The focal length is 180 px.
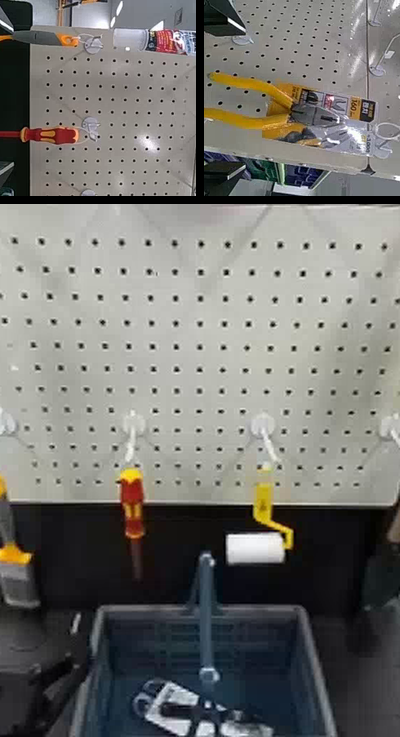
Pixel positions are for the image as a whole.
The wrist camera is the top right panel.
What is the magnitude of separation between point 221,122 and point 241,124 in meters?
0.10

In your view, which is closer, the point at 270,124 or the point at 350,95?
the point at 270,124

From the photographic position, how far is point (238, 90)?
1.021 feet

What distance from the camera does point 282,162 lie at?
10.70 inches

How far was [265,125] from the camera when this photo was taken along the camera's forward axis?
0.643 ft

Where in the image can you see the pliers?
[311, 114]

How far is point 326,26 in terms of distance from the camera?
0.42 meters

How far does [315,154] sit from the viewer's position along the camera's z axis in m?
0.26

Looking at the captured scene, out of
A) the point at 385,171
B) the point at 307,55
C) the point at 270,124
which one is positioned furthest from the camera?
the point at 307,55

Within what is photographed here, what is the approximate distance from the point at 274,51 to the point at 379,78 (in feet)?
0.72

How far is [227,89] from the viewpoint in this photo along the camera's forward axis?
1.030 feet

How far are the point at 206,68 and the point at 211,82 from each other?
0.03 m

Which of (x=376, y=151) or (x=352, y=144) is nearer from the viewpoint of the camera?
(x=352, y=144)

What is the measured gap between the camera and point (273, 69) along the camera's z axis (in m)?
0.34

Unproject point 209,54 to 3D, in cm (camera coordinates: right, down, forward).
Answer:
(-16.3, -7.9, 34.7)

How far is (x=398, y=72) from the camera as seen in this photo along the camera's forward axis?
364 millimetres

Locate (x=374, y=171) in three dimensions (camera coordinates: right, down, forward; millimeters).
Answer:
(109, 111, 252)

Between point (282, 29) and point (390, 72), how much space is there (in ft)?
0.84
